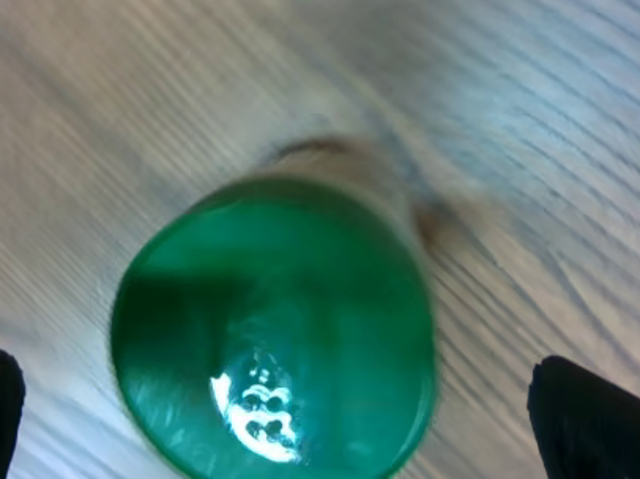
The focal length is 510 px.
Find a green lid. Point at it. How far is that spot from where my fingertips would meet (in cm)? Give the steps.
Where the fingertips would meet: pixel (285, 381), depth ≈ 9.5 cm
Green lid: pixel (271, 352), depth ≈ 8.9 cm
Forward = object depth - fingertip depth = 8.9 - 9.5 = -0.6 cm
Right of the fingertips ≈ -0.2 cm
Down from the fingertips ≈ -0.7 cm
Straight-line distance = √(forward² + right² + down²) = √((-0.6)² + (-0.2)² + (-0.7)²) = 0.9 cm
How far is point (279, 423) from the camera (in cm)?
9.0
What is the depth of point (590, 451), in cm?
7.8
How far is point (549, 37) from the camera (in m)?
0.153
